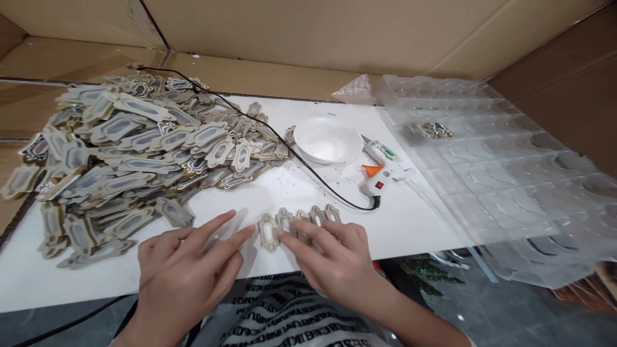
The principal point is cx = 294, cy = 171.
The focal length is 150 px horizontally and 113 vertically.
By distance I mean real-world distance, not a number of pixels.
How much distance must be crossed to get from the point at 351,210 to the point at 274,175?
0.471 feet

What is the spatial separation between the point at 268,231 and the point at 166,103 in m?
0.251

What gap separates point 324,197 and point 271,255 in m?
0.127

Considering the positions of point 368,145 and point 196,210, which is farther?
point 368,145

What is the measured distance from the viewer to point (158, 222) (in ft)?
0.646

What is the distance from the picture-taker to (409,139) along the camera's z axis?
334 mm

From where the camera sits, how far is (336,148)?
27.1 centimetres

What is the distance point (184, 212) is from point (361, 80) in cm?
48.7

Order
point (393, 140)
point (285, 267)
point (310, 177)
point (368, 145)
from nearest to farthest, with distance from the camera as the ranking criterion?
point (285, 267) < point (310, 177) < point (368, 145) < point (393, 140)

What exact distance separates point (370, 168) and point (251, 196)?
21.3 centimetres

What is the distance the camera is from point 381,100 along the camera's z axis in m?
0.372

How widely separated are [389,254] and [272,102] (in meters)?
0.420

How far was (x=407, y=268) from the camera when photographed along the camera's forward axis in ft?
2.627

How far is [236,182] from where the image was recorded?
0.219m

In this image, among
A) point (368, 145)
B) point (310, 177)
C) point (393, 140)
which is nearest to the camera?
point (310, 177)

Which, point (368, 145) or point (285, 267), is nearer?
point (285, 267)

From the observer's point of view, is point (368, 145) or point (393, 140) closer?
point (368, 145)

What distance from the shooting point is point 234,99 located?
0.317 metres

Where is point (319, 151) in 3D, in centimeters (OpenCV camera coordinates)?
(4.3, -4.7, 26.2)

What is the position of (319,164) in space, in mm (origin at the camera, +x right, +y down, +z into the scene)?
(45, -18, 275)

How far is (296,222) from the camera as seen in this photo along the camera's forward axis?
176 millimetres

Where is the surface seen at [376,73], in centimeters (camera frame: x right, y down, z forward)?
(22.9, -36.3, 42.2)

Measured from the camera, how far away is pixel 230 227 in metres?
0.203
